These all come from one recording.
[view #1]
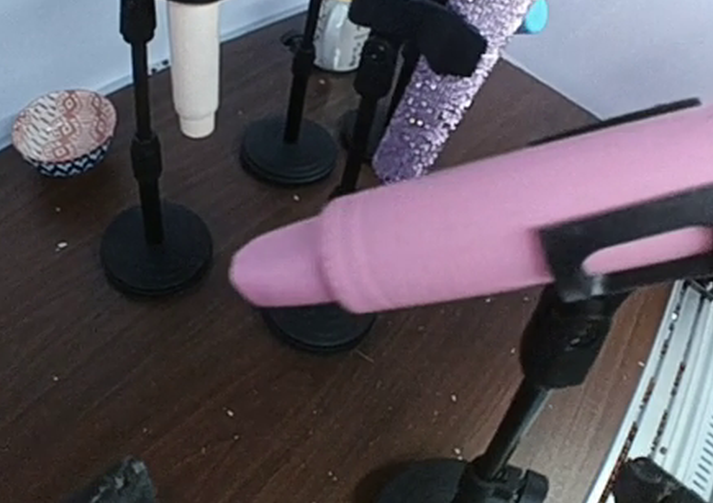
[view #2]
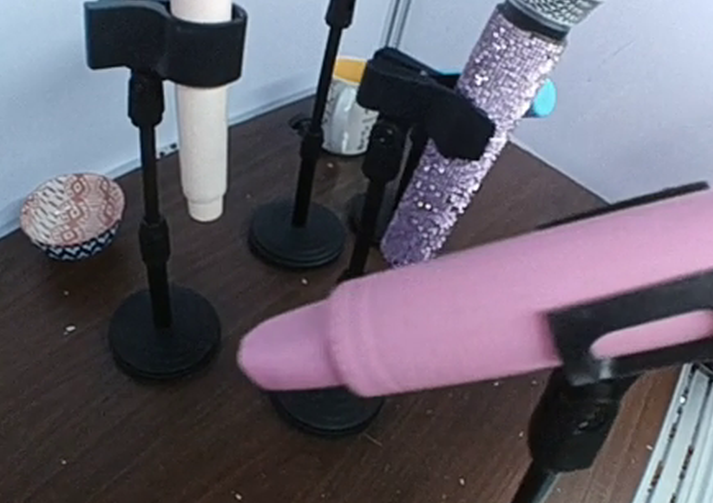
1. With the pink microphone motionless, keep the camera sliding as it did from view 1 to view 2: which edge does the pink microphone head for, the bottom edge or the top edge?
the bottom edge
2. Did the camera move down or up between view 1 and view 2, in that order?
up
